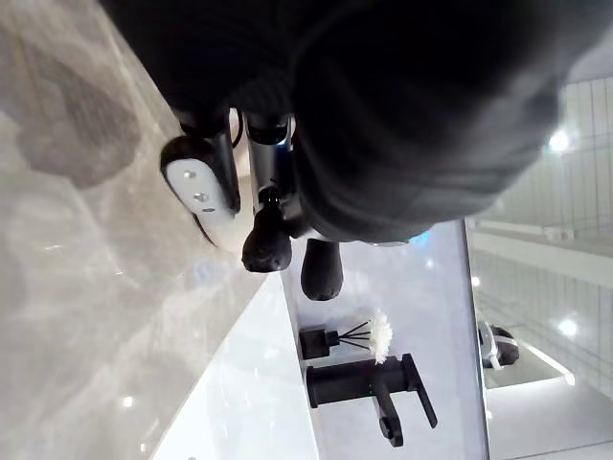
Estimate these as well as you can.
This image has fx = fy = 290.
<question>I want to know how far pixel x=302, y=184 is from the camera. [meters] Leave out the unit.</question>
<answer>0.078</answer>
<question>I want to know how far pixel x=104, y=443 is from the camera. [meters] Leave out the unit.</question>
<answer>0.116</answer>
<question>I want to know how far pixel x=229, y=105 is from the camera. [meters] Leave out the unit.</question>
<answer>0.075</answer>
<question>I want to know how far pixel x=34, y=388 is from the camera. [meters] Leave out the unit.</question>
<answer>0.089</answer>
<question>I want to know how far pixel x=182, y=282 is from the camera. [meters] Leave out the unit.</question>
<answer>0.174</answer>
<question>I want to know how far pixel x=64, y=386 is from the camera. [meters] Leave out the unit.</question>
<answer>0.099</answer>
